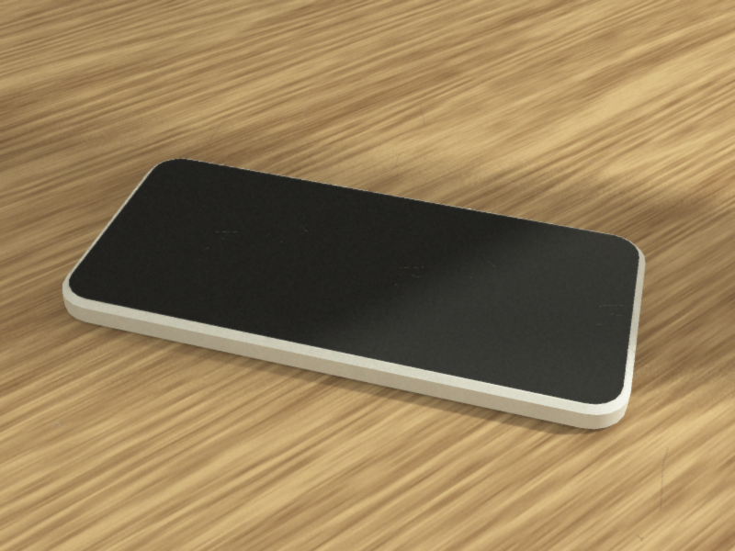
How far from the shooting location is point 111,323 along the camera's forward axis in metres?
0.280

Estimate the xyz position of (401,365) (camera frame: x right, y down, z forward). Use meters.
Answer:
(0.008, 0.022, 0.264)

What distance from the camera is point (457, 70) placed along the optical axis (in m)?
0.397

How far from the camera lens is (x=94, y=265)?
29.0cm

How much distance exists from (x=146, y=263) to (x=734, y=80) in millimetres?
234

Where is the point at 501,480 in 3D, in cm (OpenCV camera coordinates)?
(3.1, 4.8, 24.6)

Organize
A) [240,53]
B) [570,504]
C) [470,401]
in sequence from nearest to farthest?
[570,504] → [470,401] → [240,53]

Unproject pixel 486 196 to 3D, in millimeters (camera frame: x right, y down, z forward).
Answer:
(37, -25, 334)

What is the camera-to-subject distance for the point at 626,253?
30.0 centimetres

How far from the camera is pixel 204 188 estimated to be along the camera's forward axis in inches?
12.58

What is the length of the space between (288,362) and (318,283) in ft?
0.087

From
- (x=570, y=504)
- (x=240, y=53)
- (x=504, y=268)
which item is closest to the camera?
(x=570, y=504)

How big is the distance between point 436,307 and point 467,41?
0.168 metres

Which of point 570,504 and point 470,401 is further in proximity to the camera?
point 470,401

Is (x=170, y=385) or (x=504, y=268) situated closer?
(x=170, y=385)

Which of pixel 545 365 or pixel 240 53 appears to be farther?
pixel 240 53

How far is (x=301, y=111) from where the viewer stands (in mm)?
371

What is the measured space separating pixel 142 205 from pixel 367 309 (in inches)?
3.14

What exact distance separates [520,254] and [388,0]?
182 mm

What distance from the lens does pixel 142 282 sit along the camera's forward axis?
0.285 m

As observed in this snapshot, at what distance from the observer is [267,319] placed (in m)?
0.275

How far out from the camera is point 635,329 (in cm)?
27.7

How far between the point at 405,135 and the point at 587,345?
12.0 centimetres
